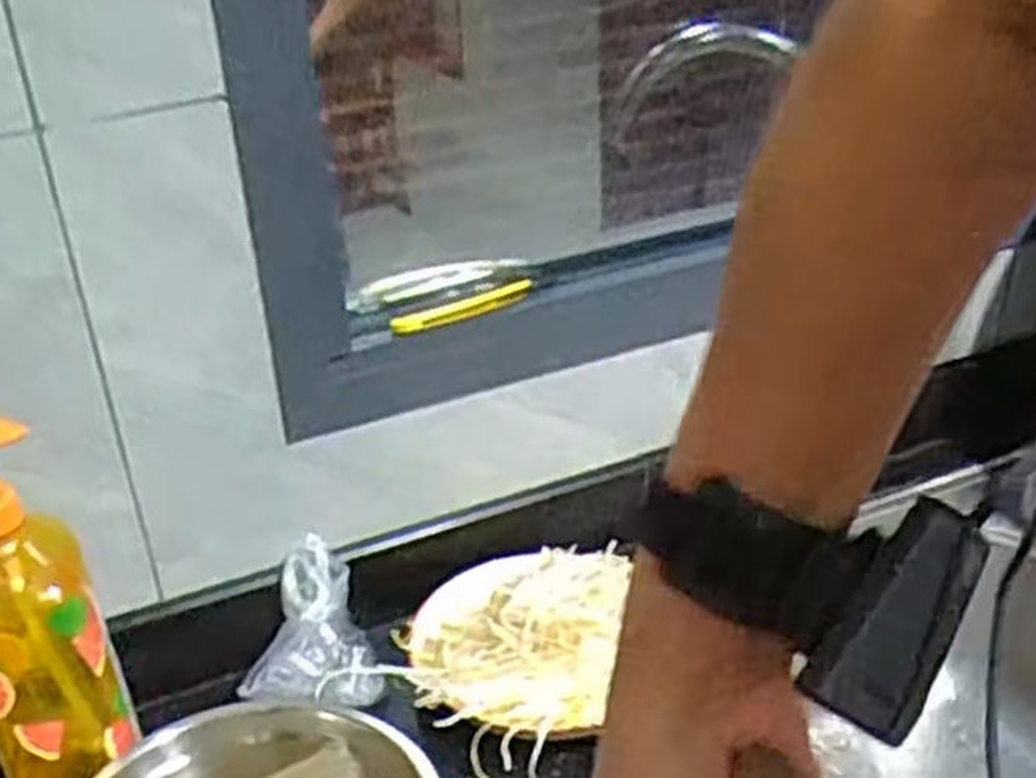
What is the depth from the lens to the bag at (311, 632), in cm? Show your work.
Edges: (311, 534), (311, 700)
Physical size across the view ≈ 12.4 cm
Size in the image = 700 - 534 = 166 px
Focal length ≈ 1180 px
Depth = focal length * physical size / size in the image = 1180 * 12.4 / 166 = 88.1 cm
